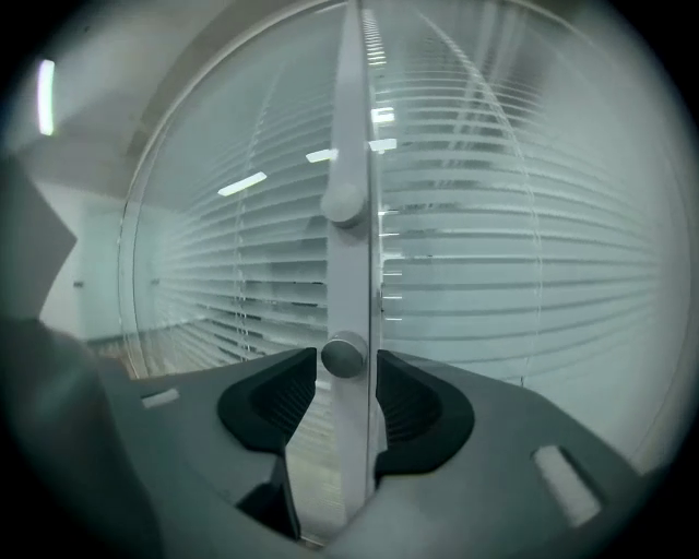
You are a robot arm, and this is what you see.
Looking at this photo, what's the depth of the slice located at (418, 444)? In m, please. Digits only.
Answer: Not in this picture
Which has the larger depth value, the small round grey knob located at (343, 358) or pixel (282, 266)?
Answer: pixel (282, 266)
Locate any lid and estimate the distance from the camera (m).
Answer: Not found
